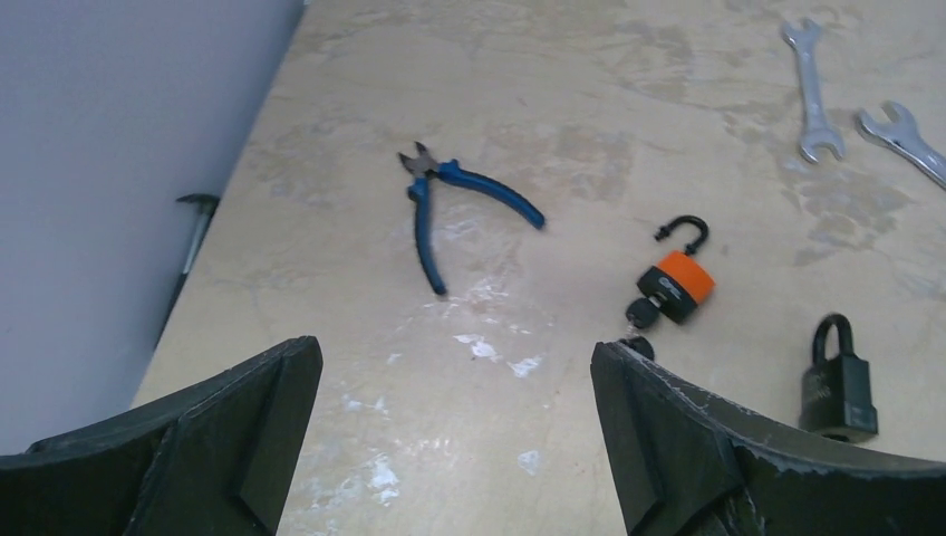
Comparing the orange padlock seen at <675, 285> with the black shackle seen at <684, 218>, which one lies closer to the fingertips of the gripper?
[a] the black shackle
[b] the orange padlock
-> [b] the orange padlock
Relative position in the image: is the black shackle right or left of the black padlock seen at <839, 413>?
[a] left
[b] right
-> [a] left
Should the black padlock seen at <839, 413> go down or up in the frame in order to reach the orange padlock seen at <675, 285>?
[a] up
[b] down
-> [a] up
